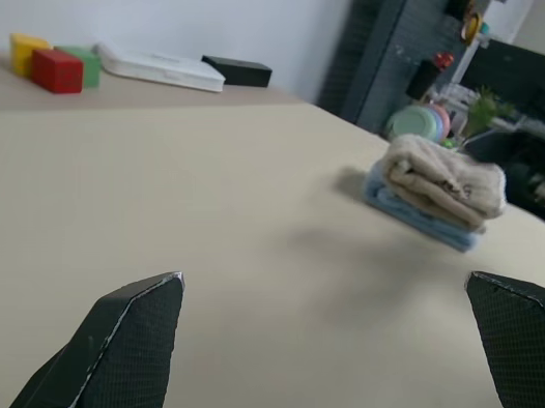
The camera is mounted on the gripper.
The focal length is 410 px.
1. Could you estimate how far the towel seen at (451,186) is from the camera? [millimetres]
Roughly 480 mm.
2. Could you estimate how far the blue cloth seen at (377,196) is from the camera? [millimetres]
Roughly 510 mm.
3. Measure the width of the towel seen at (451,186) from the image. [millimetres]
Roughly 152 mm.
